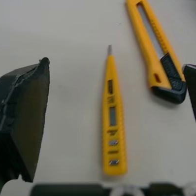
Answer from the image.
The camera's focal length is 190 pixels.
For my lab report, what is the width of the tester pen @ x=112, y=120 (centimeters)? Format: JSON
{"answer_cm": 2}
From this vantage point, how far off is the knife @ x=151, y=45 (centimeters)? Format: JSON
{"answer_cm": 21}
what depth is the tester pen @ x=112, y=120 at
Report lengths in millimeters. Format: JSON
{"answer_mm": 166}
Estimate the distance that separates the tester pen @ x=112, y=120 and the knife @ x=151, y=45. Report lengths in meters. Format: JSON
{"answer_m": 0.10}
